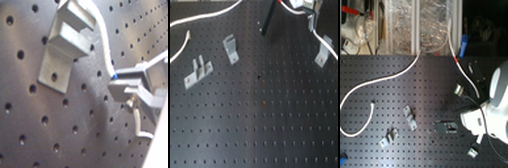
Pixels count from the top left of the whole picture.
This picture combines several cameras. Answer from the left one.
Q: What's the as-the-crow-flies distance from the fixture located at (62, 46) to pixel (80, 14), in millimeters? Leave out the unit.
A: 25
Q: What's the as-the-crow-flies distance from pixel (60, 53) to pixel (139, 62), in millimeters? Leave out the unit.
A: 141
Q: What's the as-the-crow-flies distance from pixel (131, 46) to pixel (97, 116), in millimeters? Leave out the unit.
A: 102
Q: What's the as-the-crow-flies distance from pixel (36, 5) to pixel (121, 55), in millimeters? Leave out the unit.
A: 119
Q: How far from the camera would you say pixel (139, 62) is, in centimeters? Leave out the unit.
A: 21.2
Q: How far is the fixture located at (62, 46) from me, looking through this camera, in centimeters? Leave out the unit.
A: 11.5
